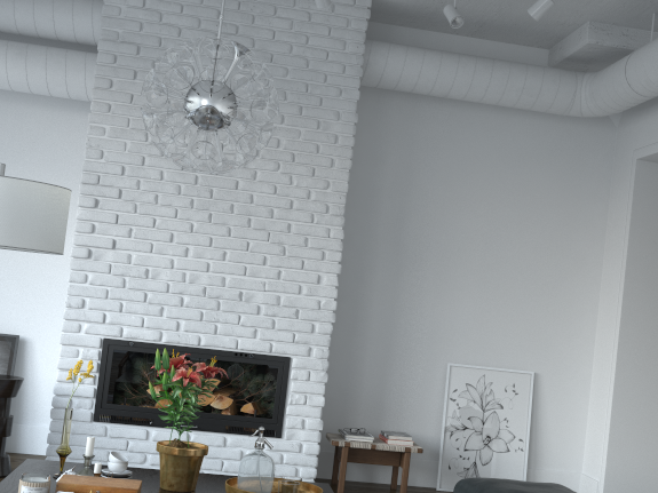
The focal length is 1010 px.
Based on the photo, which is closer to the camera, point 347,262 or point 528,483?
point 528,483

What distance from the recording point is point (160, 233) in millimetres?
6388

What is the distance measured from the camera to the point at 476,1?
645cm

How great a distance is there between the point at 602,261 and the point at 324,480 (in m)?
2.55

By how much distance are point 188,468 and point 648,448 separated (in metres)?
3.99

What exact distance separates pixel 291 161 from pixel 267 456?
2.85 meters

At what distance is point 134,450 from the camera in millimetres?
6314

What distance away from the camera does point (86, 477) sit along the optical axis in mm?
3648

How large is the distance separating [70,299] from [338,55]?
7.45ft

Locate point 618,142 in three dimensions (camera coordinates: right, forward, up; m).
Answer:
(2.11, 7.31, 0.76)

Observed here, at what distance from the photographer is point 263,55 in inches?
256

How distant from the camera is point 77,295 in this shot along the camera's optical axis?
20.7 ft

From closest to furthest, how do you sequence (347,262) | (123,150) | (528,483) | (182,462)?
(182,462) < (528,483) < (123,150) < (347,262)

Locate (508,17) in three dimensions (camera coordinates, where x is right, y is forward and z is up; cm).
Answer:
(119, 670, 152)

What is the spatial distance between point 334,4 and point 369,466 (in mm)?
3142

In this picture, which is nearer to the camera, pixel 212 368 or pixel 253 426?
pixel 212 368

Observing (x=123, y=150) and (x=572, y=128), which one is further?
(x=572, y=128)

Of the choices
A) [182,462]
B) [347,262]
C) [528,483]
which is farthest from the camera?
[347,262]

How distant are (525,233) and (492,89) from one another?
1.11 m

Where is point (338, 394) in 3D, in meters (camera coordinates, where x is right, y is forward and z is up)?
(0.07, 7.06, -1.03)

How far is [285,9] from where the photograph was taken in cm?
654

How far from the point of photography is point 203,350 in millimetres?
6388

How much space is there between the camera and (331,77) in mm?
6547
